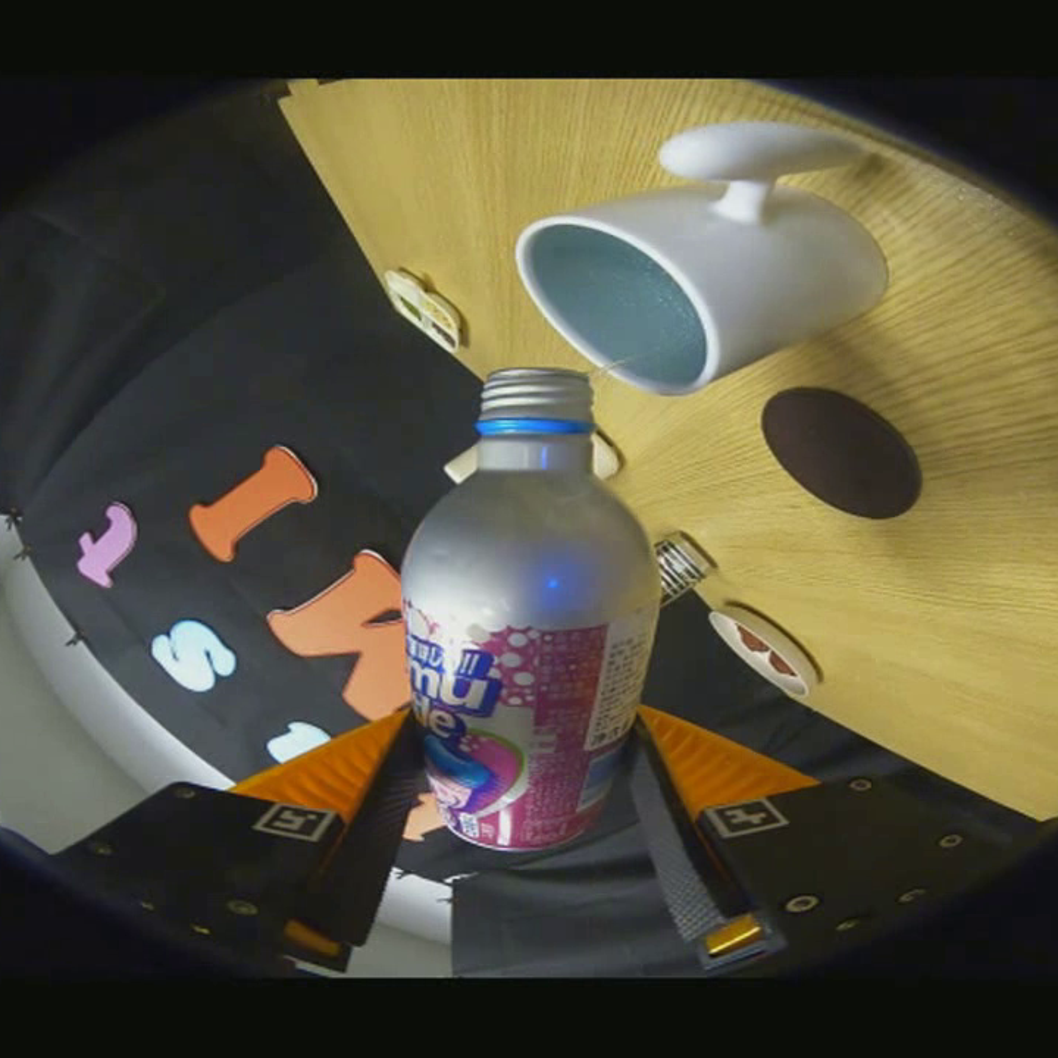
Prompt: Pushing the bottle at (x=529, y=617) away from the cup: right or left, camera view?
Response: left

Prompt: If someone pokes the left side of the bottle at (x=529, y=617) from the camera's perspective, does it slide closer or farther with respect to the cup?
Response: closer

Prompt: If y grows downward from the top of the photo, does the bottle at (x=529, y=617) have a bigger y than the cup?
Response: yes

